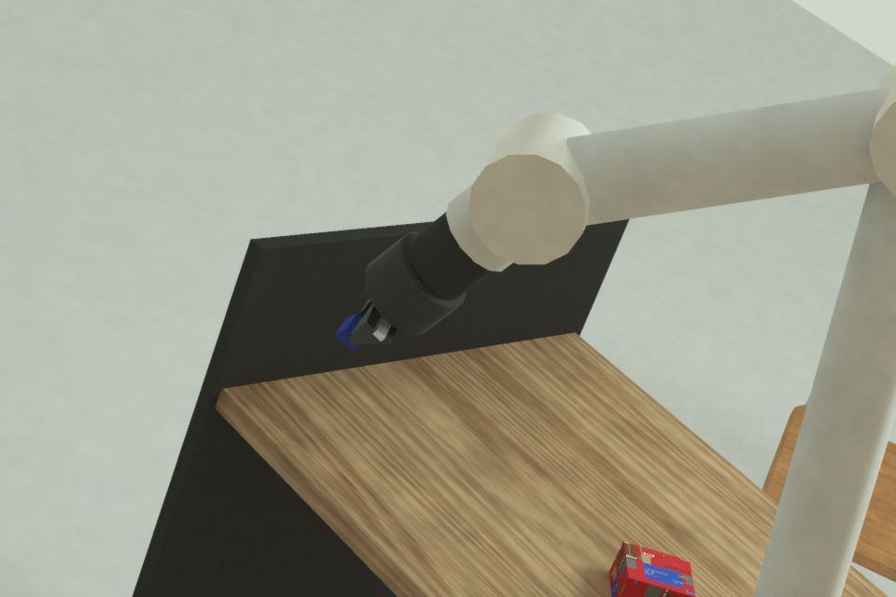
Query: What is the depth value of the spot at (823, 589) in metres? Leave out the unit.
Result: 1.71
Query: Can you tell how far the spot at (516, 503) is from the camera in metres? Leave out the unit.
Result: 2.21
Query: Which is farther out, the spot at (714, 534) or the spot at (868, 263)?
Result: spot at (714, 534)
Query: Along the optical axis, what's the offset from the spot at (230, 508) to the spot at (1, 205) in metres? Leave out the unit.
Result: 1.91
